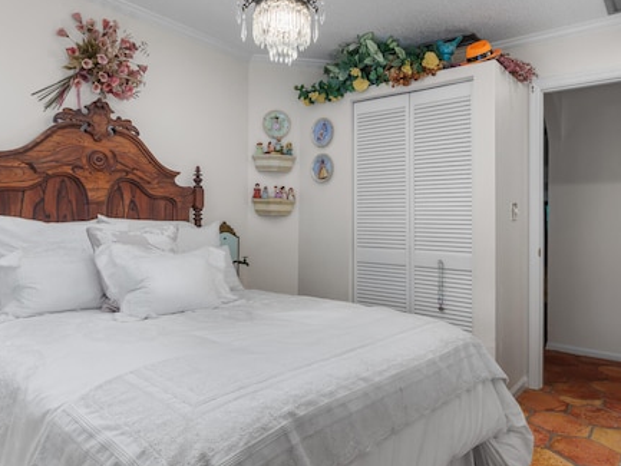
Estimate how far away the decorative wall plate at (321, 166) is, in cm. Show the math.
Endpoints: (322, 153), (322, 183)
Actual size ≈ 24.1 cm
Size in pixels = 183 − 153 = 30 px
Focal length ≈ 460 px
Distance = focal length × actual size ÷ size in pixels = 460 × 24.1 ÷ 30 = 369.5 cm
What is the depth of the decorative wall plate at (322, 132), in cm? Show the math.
Endpoints: (323, 117), (323, 147)
Actual size ≈ 24.5 cm
Size in pixels = 147 − 117 = 30 px
Distance = focal length × actual size ÷ size in pixels = 460 × 24.5 ÷ 30 = 375.7 cm
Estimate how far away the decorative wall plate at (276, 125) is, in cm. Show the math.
Endpoints: (276, 109), (277, 140)
Actual size ≈ 25.4 cm
Size in pixels = √((277 − 276)² + (140 − 109)²) = 31 px
Distance = focal length × actual size ÷ size in pixels = 460 × 25.4 ÷ 31 = 376.9 cm
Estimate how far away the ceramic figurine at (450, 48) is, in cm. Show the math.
Endpoints: (435, 42), (460, 42)
Actual size ≈ 17.3 cm
Size in pixels = 460 − 435 = 25 px
Distance = focal length × actual size ÷ size in pixels = 460 × 17.3 ÷ 25 = 318.3 cm
